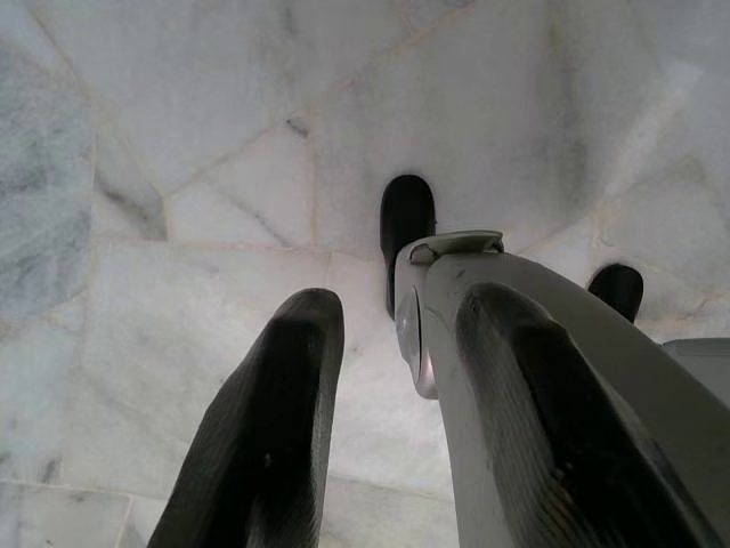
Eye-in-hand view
measured depth of pixel 252,303 - 65 centimeters
measured depth of pixel 621,134 - 62 centimeters
measured depth of pixel 299,86 - 60 centimeters
measured depth of pixel 39,524 - 71 centimeters
measured depth of pixel 313,208 - 63 centimeters
measured depth of pixel 281,225 - 63 centimeters
real distance pixel 281,225 to pixel 252,303 - 12 centimeters
pixel 520,80 depth - 62 centimeters
